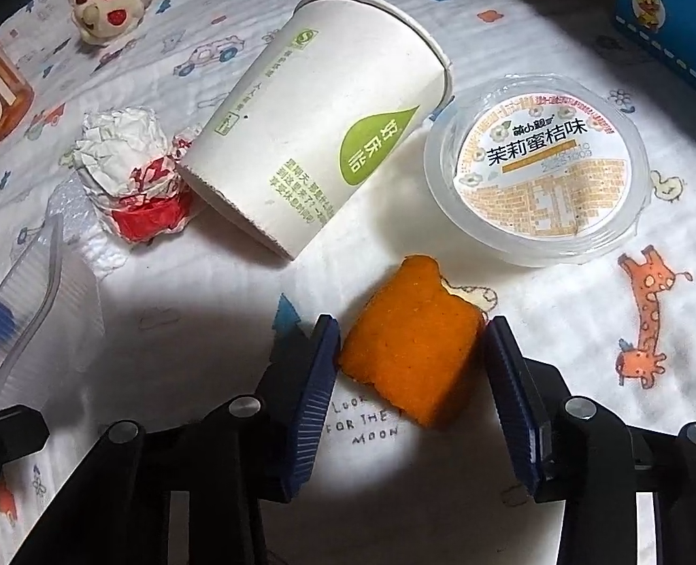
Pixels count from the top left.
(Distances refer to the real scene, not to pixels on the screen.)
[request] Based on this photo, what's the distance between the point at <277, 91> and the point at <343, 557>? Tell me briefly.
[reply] Close to 0.144 meters.
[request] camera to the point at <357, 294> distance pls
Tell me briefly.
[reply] Depth: 0.144 meters.
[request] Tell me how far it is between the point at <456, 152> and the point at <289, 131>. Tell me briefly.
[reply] 0.053 meters
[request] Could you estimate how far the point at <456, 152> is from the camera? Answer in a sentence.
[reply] The point at <456, 152> sits about 0.125 meters away.
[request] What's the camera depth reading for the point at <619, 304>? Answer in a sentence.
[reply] The depth is 0.115 meters.
